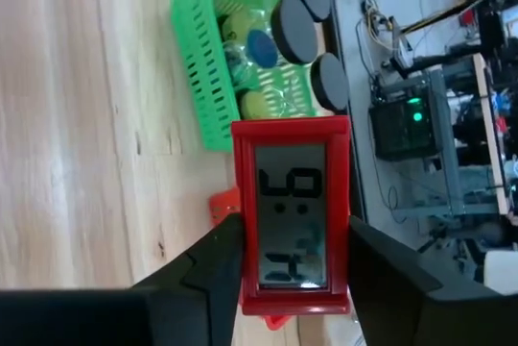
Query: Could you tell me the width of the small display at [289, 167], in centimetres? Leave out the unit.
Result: 2.1
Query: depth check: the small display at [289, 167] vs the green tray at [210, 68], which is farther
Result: green tray
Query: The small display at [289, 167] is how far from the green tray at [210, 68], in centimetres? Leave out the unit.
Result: 16.6
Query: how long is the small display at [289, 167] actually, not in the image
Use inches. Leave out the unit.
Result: 1.8
